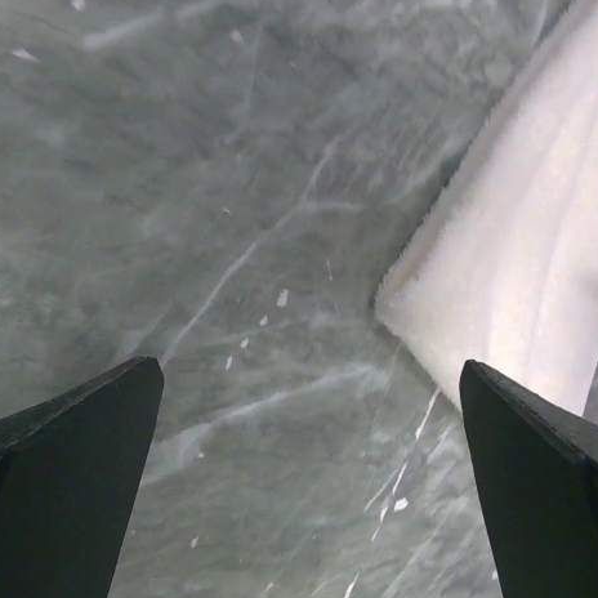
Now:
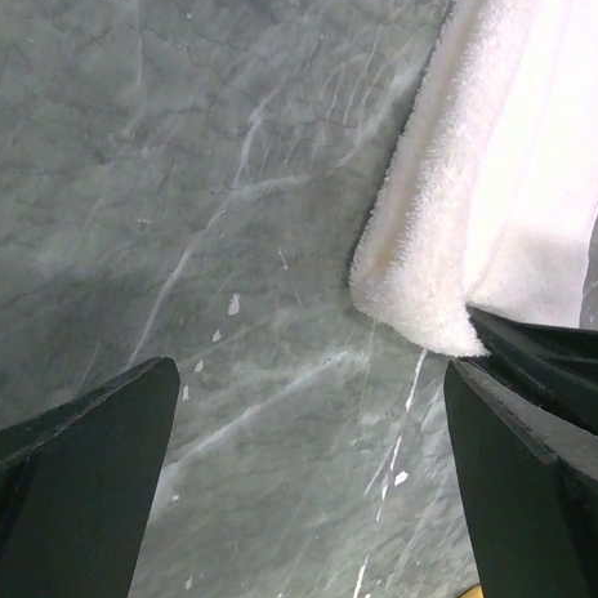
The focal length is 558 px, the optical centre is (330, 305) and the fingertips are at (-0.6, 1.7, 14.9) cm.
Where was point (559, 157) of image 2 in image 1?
[584, 237]
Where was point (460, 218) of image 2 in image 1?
[477, 254]
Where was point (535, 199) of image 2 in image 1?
[558, 269]
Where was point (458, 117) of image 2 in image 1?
[489, 170]
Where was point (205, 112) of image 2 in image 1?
[290, 138]
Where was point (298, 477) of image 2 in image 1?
[308, 471]
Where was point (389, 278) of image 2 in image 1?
[406, 287]
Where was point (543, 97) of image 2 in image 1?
[572, 180]
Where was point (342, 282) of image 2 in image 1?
[372, 300]
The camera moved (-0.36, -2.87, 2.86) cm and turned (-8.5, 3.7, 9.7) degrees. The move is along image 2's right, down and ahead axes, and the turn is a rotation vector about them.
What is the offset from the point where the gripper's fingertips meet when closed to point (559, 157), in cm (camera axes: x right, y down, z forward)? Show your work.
In image 1: (584, 237)
Lens distortion: small
Corrected for the turn = (584, 237) rotated by (8.5, -3.7, -9.7) degrees = (528, 114)
Parallax in y = 114 - 157 = -43 px
Pixels from centre = 114 - 305 = -191 px
Depth = (focal length * move down - pixels from centre * move ahead) / parallax = (558 * (-2.87) - (-191) * 2.86) / (-43) = (-1601.46 - (-546.26)) / (-43) = -1055.2 / (-43) = 24.5 cm
Right of the camera = (x - centre x) * depth / focal length = (559 - 330) * 24.5 / 558 = 10.1 cm
Down from the camera = (y - centre y) * depth / focal length = (157 - 305) * 24.5 / 558 = -6.5 cm
From the fingertips = (right, down, depth) - fingertips = (10.1, -6.5, 24.5) - (-0.6, 1.7, 14.9) = (10.7, -8.2, 9.6) cm
Would closing now pinch that exact spot? no
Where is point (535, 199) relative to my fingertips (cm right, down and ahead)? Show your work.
In image 1: (558, 269)
Lens distortion: small
Corrected for the turn = (558, 269) rotated by (8.5, -3.7, -9.7) degrees = (506, 151)
Parallax in y = 151 - 199 = -48 px
Pixels from centre = 151 - 305 = -154 px
Depth = (focal length * move down - pixels from centre * move ahead) / parallax = (558 * (-2.87) - (-154) * 2.86) / (-48) = (-1601.46 - (-440.44)) / (-48) = -1161.02 / (-48) = 24.2 cm
Right of the camera = (x - centre x) * depth / focal length = (535 - 330) * 24.2 / 558 = 8.9 cm
Down from the camera = (y - centre y) * depth / focal length = (199 - 305) * 24.2 / 558 = -4.6 cm
From the fingertips = (right, down, depth) - fingertips = (8.9, -4.6, 24.2) - (-0.6, 1.7, 14.9) = (9.5, -6.3, 9.3) cm
Would closing now pinch that exact spot? no
